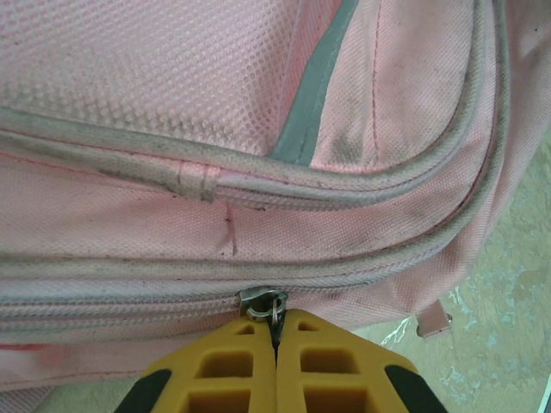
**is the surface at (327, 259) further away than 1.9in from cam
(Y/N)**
Y.

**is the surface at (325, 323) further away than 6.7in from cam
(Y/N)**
N.

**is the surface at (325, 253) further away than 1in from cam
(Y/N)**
Y.

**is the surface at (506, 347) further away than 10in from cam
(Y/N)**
N.

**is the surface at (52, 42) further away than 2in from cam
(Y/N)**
Y.

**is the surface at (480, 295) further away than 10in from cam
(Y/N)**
N.

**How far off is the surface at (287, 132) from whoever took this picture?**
Judging by eye, the surface at (287, 132) is 2.9in from the camera.

